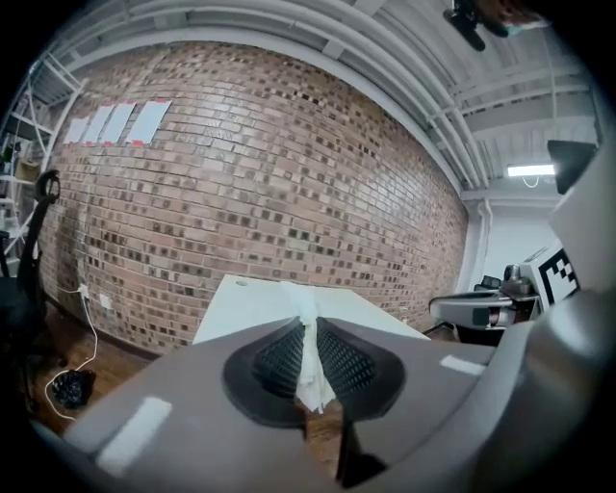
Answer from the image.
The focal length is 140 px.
Q1. Which sits further from the lens, the table at pixel <250, 304> or the spot at <402, 271>? Answer in a sentence.
A1. I'd go with the spot at <402, 271>.

Q2. For this image, determine the depth of the spot at <273, 201>. Tell me briefly.
A2. 29.0 in, roughly.

Q3. I want to know how far the spot at <179, 310> is from the camera. Answer in a sentence.
A3. I'd estimate 23.8 in.

Q4. Work out how far the spot at <402, 271> is from the table at pixel <250, 304>. Tell me briefly.
A4. Around 51.3 in, point to point.

Q5. If you measured straight from the spot at <273, 201> to the spot at <179, 310> with a ruler, what would you get? Tell me briefly.
A5. Roughly 31.6 in.

Q6. camera to the spot at <357, 275> distance pls
Tell me briefly.
A6. 39.1 in, roughly.

Q7. How far back is the spot at <394, 247> relative to the spot at <362, 194>, as seen by the camera? Tell me briefly.
A7. 7.1 in farther.

Q8. quick q: the spot at <210, 250> under 12 in from the cam?
A8. no

